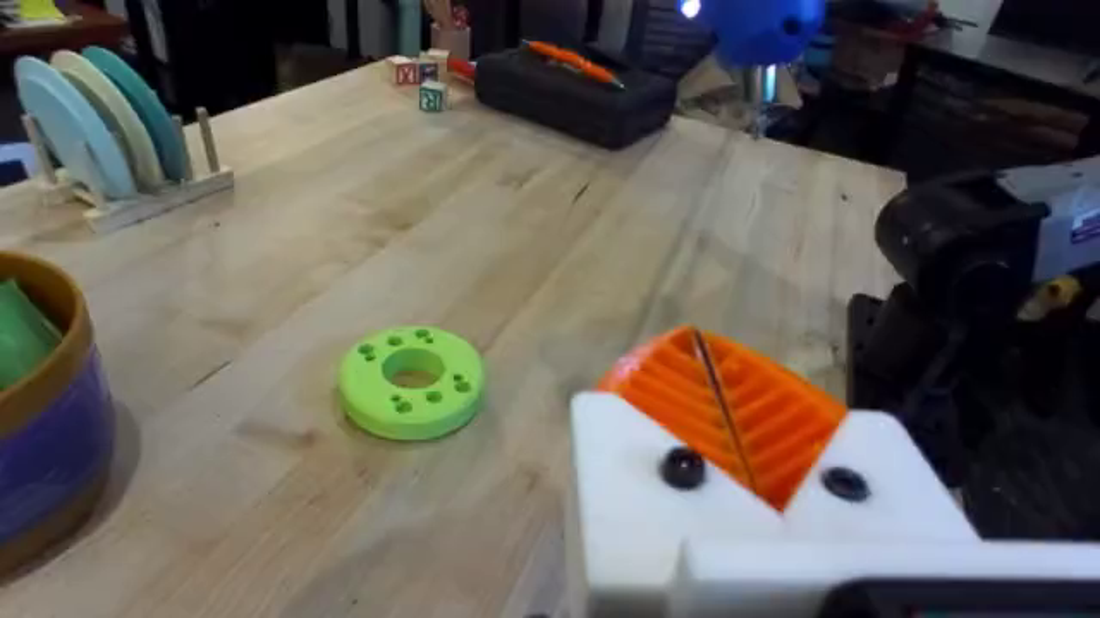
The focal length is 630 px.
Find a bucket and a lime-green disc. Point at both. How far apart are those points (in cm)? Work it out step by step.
Bucket: pixel (55, 404), depth: about 25.3 cm
Lime-green disc: pixel (409, 369), depth: about 40.7 cm
Offset in the image plane: about 11.0 cm
Depth offset = 40.7 - 25.3 = 15.4 cm
Straight-line distance = sqrt(offset in the image plane^2 + depth offset^2) = sqrt(11.0^2 + 15.4^2) = 18.9 cm
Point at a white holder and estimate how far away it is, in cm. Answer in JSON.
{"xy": [112, 213], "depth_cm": 50.0}
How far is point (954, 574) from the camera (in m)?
0.080
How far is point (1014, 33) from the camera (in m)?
1.935
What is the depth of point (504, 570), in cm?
30.8
